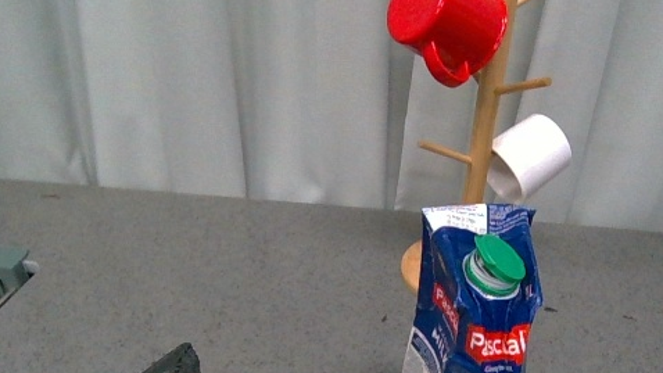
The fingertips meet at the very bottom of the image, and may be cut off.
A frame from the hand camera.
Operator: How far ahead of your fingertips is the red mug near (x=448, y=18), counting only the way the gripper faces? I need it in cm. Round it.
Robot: The red mug near (x=448, y=18) is 36cm ahead.
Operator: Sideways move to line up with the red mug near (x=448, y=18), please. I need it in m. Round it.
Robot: 0.04m to the right, roughly.
